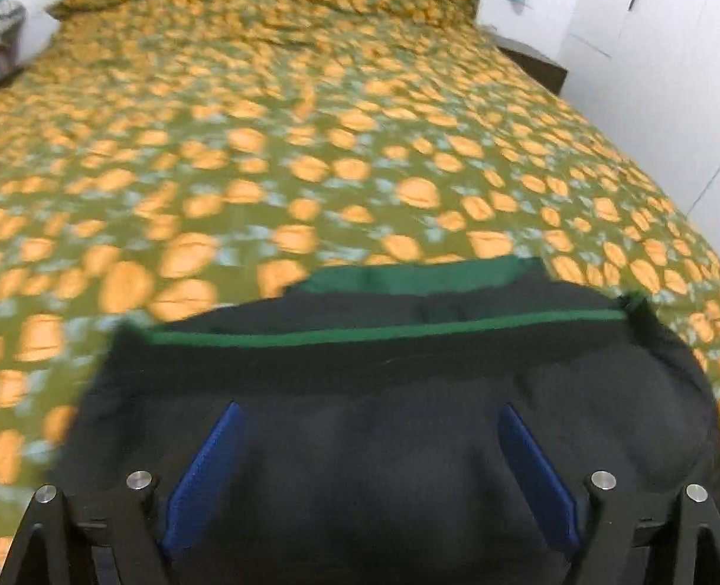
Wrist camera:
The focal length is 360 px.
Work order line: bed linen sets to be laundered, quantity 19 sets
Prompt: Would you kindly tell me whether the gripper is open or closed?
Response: The gripper is open, with a wide gap between its two jaws.

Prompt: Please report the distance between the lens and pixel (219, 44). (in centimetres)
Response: 68.0 cm

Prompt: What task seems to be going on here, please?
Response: It looks like a piece of dark fabric on a bed is being handled, perhaps to fold it or pick it up.

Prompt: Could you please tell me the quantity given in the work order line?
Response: 19 sets

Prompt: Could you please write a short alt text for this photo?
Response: A dark garment or cloth item with green trim lies on a green bedspread patterned with orange shapes, seen between two gripper jaws.

